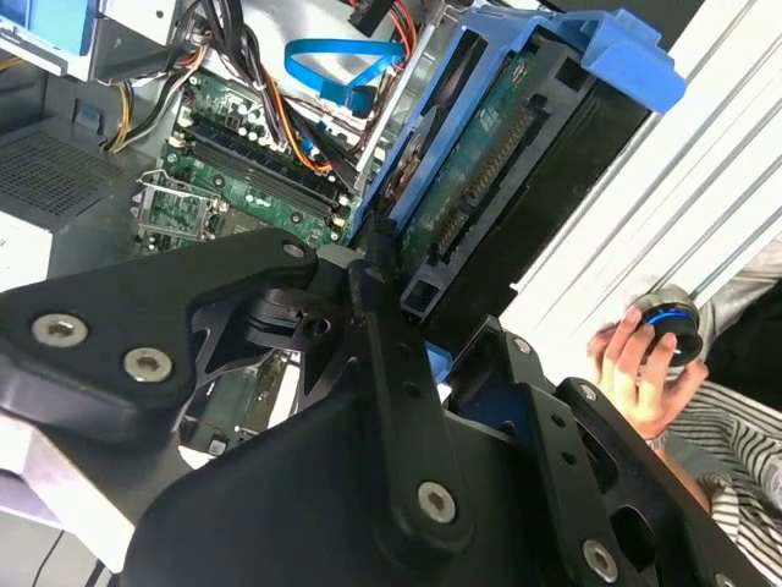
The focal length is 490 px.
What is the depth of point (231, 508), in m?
0.061
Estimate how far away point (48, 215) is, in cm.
31.6
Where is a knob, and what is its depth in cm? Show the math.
Pixel: (671, 328)
Endpoints: (658, 288), (684, 365)
Size in the image = sqrt((684 - 658)**2 + (365 - 288)**2) = 81 px
Real size ~ 7.9 cm
Depth = focal length * real size / size in the image = 490 * 7.9 / 81 = 47.8 cm
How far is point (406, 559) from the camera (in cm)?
6.2
